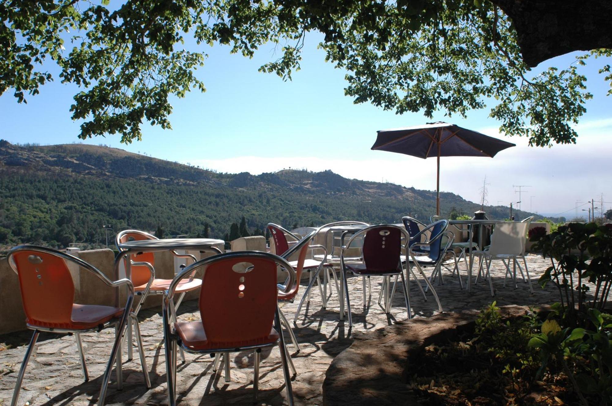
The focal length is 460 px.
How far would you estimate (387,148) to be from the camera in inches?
336

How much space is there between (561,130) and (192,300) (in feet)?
24.2

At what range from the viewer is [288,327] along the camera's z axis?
2.88 m

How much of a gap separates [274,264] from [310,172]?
55762 millimetres

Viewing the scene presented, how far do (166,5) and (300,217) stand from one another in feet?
123

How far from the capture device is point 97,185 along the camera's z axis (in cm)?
4641

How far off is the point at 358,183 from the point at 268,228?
166 feet

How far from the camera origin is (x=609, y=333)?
144 centimetres

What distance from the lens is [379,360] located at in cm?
175

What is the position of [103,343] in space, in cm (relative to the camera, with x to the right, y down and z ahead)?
(-151, 105, 345)

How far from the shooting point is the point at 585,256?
2094 millimetres

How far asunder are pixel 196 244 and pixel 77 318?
0.74 m

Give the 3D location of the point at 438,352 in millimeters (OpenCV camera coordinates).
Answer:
(576, 652, 2006)

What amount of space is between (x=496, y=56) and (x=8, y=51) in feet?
24.7

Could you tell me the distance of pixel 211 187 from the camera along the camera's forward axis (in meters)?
53.6

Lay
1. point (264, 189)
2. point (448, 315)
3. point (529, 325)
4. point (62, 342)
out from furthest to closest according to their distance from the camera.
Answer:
point (264, 189) > point (62, 342) > point (448, 315) > point (529, 325)

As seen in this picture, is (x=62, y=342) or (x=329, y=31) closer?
(x=62, y=342)

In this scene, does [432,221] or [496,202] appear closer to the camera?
[432,221]

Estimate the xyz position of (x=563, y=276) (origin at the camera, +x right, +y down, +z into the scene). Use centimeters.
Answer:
(119, 34, 214)

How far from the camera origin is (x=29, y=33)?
5.74 meters

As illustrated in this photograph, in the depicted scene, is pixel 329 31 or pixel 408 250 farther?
pixel 329 31

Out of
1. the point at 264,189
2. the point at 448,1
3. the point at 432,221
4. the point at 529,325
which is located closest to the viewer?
the point at 529,325

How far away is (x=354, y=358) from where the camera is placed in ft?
5.87
